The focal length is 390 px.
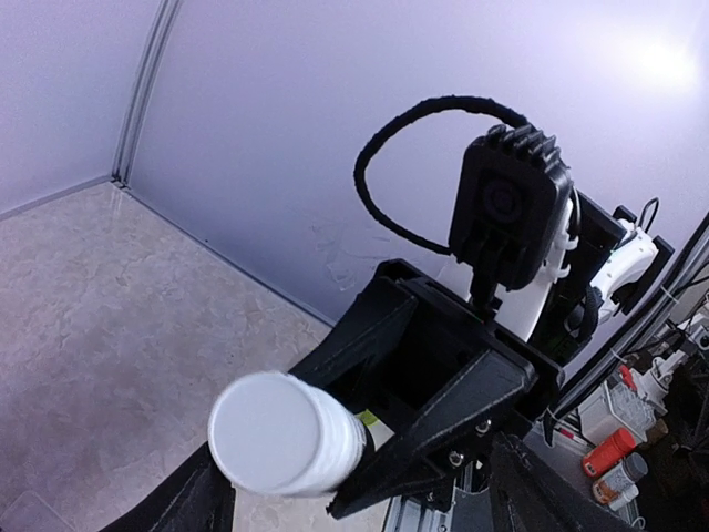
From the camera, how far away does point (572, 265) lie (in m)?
0.206

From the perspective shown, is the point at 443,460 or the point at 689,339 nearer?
the point at 443,460

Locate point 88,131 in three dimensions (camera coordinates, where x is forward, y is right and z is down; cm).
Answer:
(58.1, -49.8, -25.2)

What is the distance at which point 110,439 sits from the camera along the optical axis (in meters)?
0.321

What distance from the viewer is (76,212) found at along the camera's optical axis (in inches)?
21.68

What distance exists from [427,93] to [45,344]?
0.619 meters

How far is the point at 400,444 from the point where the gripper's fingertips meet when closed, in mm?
17

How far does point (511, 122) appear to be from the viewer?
13.7cm

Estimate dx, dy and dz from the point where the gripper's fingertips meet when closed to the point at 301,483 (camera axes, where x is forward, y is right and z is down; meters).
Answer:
(-0.021, -0.012, -0.005)

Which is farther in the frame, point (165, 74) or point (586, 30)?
point (165, 74)

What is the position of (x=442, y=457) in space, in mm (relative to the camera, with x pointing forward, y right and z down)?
(136, 33, 73)

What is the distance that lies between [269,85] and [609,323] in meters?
0.717

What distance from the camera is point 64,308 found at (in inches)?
16.05

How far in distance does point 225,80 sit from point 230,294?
14.77 inches

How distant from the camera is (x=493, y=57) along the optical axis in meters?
0.495

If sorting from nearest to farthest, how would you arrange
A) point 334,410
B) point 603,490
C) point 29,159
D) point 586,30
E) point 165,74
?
1. point 334,410
2. point 586,30
3. point 29,159
4. point 603,490
5. point 165,74

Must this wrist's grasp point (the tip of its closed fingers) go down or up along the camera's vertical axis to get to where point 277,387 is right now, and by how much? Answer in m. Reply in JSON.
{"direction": "up", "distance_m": 0.023}

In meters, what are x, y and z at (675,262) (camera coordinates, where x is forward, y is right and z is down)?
(0.513, 0.545, -0.008)

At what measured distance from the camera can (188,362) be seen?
455mm

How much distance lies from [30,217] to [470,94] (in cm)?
73.0

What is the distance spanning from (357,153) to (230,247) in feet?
1.033

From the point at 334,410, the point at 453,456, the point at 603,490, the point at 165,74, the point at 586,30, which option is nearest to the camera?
the point at 334,410

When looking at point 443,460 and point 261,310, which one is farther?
point 261,310

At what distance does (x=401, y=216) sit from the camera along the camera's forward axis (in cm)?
63.0

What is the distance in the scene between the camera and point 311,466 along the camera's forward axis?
0.074 metres

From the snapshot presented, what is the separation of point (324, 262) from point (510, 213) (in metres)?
0.590

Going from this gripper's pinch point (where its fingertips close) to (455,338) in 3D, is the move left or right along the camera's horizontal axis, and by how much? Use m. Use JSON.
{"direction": "right", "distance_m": 0.038}
